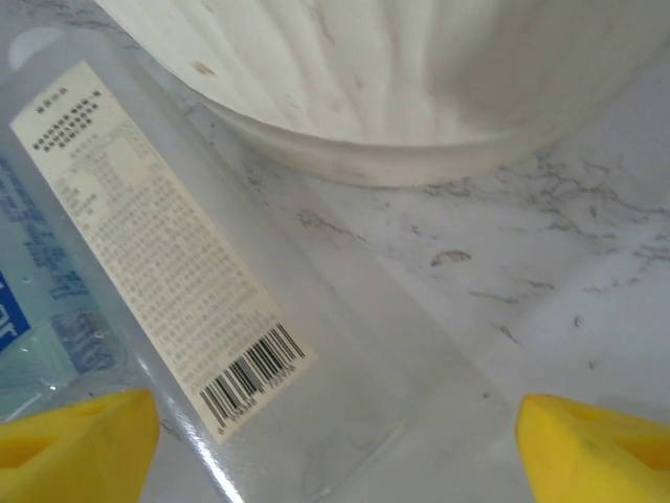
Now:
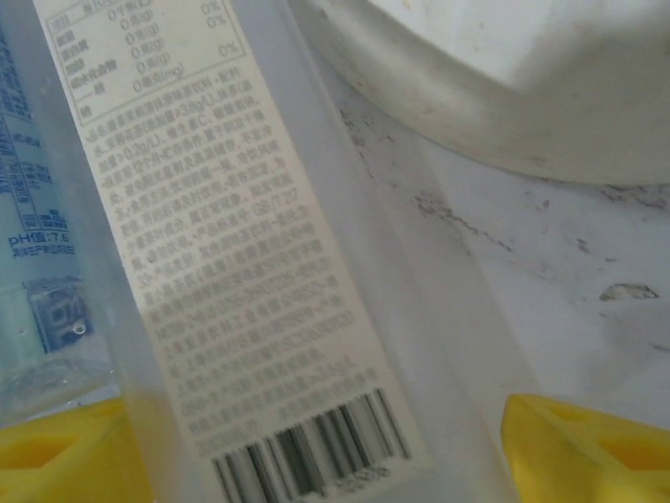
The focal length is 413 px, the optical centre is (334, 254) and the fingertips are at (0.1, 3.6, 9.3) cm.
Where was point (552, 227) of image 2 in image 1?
[392, 220]
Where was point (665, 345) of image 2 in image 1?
[479, 291]
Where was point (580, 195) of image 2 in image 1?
[410, 195]
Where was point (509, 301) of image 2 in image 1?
[367, 276]
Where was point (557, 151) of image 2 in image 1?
[365, 168]
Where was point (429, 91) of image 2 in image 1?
[275, 144]
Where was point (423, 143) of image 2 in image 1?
[301, 175]
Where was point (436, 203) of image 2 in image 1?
[312, 216]
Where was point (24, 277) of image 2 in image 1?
[62, 310]
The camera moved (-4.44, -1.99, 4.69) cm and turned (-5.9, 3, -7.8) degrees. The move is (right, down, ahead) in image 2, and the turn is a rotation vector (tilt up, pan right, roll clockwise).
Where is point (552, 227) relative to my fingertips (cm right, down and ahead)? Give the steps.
Same point in image 1: (392, 220)
Lens distortion: small
Without the rotation = (392, 220) rotated by (5.9, -3, 7.8) degrees = (378, 184)
Shift in x = 378 − 552 = -174 px
Pixels from centre = 378 − 334 = 44 px
Depth = (focal length × move right − pixels from centre × move ahead) / shift = (413 × (-4.44) − 44 × 4.69) / (-174) = (-1833.72 − 206.36) / (-174) = -2040.08 / (-174) = 11.7 cm
Right of the camera = (x − centre x) × depth / focal length = (552 − 334) × 11.7 / 413 = 6.2 cm
Down from the camera = (y − centre y) × depth / focal length = (227 − 254) × 11.7 / 413 = -0.8 cm
Offset = (right, down, depth) − fingertips = (6.2, -0.8, 11.7) − (0.1, 3.6, 9.3) = (6.1, -4.4, 2.4) cm
Would closing now pinch that exact spot? no
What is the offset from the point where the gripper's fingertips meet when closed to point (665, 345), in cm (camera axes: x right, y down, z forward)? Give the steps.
Same point in image 1: (479, 291)
Lens distortion: small
Without the rotation = (479, 291) rotated by (5.9, -3, 7.8) degrees = (451, 266)
Shift in x = 451 − 665 = -214 px
Pixels from centre = 451 − 334 = 117 px
Depth = (focal length × move right − pixels from centre × move ahead) / shift = (413 × (-4.44) − 117 × 4.69) / (-214) = (-1833.72 − 548.73) / (-214) = -2382.45 / (-214) = 11.1 cm
Right of the camera = (x − centre x) × depth / focal length = (665 − 334) × 11.1 / 413 = 8.9 cm
Down from the camera = (y − centre y) × depth / focal length = (345 − 254) × 11.1 / 413 = 2.4 cm
Offset = (right, down, depth) − fingertips = (8.9, 2.4, 11.1) − (0.1, 3.6, 9.3) = (8.8, -1.2, 1.8) cm
Would closing now pinch that exact spot? no
